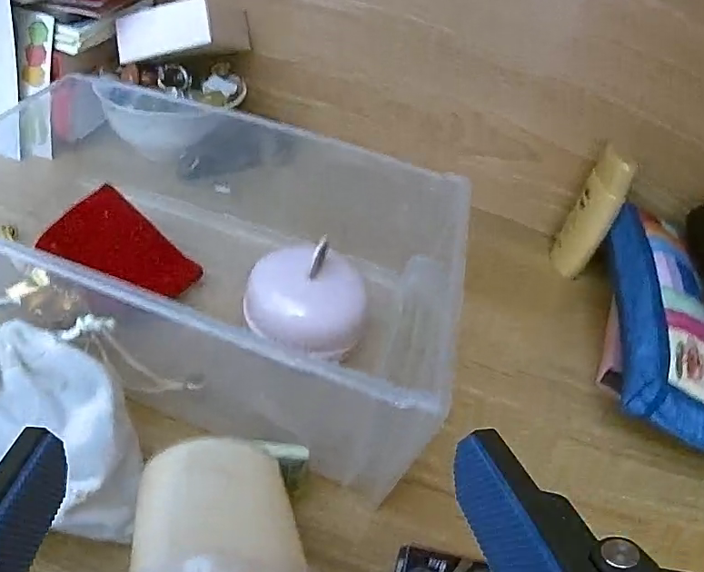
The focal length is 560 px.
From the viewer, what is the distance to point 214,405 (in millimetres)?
219

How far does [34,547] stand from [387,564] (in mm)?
168

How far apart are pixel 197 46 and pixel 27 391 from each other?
0.846 feet

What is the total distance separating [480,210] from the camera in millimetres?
441

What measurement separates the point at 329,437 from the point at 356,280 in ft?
0.286

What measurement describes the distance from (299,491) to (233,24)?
309mm

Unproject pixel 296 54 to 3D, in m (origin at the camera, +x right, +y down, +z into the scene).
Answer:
(-0.037, -0.174, 0.396)

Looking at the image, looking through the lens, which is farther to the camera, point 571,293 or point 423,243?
point 571,293

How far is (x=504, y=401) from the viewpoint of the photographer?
30.0 centimetres

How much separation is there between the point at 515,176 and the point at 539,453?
8.77 inches

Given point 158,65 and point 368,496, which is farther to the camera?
point 158,65

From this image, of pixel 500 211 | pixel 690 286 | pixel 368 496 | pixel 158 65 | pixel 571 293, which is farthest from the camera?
pixel 500 211

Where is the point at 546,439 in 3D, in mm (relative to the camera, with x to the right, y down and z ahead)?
(109, 83, 288)

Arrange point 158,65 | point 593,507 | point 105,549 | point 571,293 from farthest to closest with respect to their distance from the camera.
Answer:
point 571,293 > point 158,65 > point 593,507 > point 105,549

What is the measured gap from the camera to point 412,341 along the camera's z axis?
285 mm

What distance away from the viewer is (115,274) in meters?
0.268

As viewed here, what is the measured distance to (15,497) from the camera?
2.95 inches

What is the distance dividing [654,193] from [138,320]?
0.387m

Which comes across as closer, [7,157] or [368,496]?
[368,496]

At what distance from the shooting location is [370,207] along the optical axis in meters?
0.326

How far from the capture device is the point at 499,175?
1.382 feet

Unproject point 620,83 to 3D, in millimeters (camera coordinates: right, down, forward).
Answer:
(199, -143, 354)

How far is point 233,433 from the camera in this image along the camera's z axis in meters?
0.232
